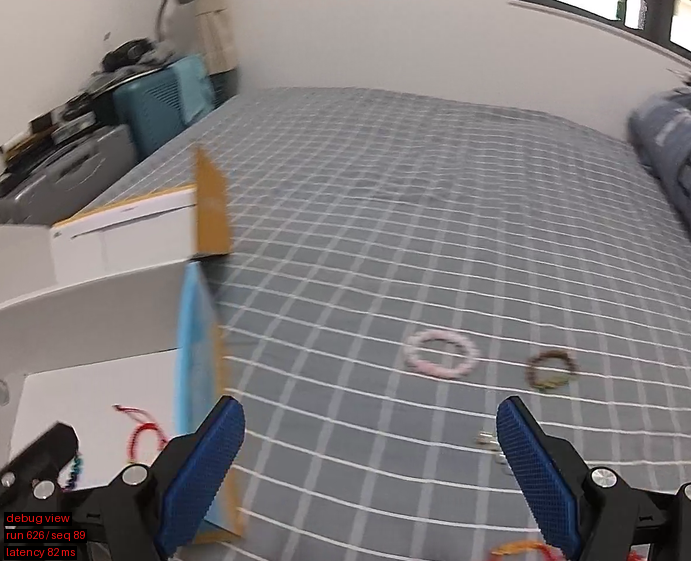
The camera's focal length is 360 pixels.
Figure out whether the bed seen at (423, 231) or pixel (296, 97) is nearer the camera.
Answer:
the bed seen at (423, 231)
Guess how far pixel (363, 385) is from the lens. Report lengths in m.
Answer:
approximately 0.349 m
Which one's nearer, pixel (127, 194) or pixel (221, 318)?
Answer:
pixel (221, 318)
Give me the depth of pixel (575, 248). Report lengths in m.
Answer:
approximately 0.541 m
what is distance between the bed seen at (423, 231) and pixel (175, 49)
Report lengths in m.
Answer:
approximately 1.132 m
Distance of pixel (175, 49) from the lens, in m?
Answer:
approximately 0.986 m
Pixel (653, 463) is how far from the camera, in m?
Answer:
approximately 0.236 m
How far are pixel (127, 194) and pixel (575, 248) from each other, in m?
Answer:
approximately 0.977 m
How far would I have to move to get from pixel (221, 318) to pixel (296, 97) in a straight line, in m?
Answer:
approximately 0.953 m
